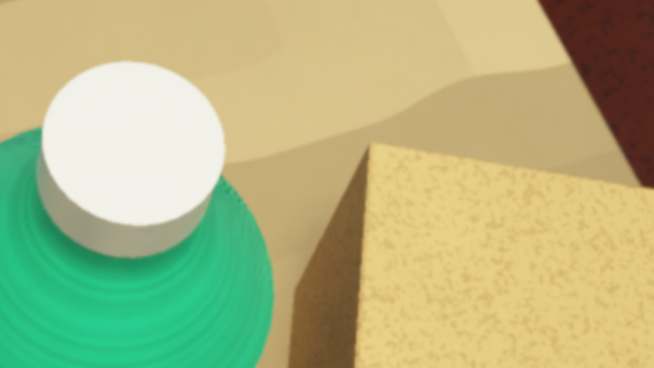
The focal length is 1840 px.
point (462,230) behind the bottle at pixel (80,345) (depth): 10.0 centimeters.
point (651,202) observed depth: 43.5 centimeters.
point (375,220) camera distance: 41.7 centimeters.
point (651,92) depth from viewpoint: 167.9 centimeters.
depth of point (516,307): 41.5 centimeters.
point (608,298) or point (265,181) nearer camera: Point (608,298).
